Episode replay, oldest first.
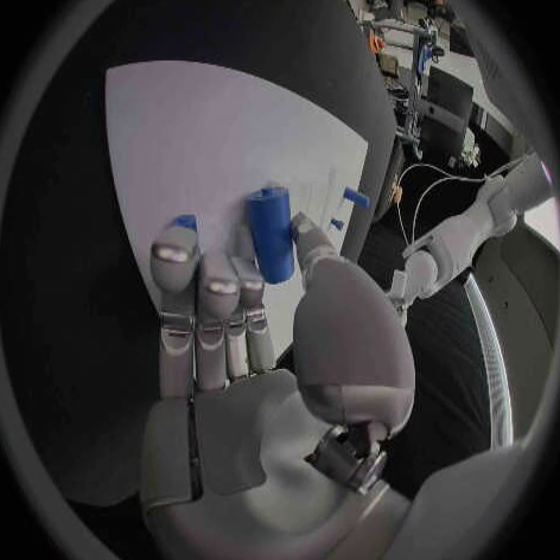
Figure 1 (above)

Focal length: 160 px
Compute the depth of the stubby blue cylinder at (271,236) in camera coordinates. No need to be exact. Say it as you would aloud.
Eleven centimetres.
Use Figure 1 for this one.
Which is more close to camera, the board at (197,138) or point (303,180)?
The board at (197,138).
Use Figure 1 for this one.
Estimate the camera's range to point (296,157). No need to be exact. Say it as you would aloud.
Thirteen centimetres.
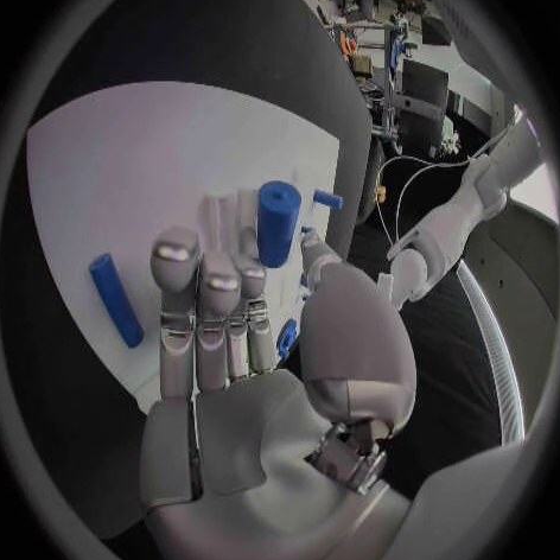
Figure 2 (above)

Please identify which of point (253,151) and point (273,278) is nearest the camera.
Point (253,151).
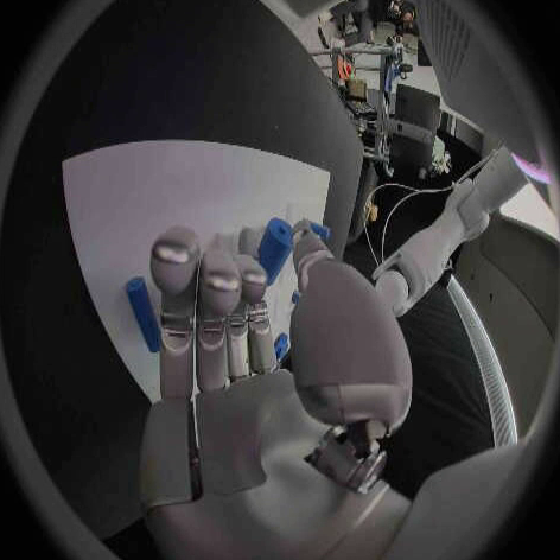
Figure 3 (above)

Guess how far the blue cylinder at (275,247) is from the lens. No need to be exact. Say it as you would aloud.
Sixteen centimetres.
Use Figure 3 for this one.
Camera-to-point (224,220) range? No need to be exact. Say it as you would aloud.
Fourteen centimetres.
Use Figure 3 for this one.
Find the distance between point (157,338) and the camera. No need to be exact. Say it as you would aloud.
Ten centimetres.
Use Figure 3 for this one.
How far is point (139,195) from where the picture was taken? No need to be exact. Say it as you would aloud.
Seven centimetres.
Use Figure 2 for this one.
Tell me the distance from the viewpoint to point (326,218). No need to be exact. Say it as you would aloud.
Thirty-one centimetres.
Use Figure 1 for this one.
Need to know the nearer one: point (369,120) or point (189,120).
Point (189,120).
